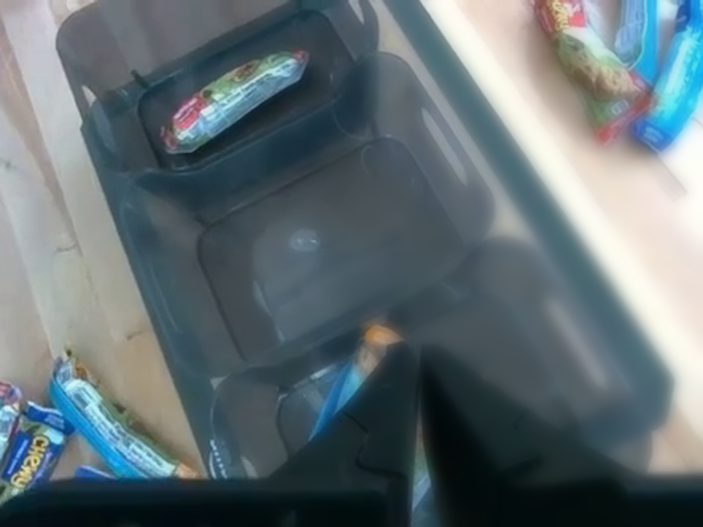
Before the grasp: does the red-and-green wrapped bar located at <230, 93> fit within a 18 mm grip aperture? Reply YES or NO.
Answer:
NO
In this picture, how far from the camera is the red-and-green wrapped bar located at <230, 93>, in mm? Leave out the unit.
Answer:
382
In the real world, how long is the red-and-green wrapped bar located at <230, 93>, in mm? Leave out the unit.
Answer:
122
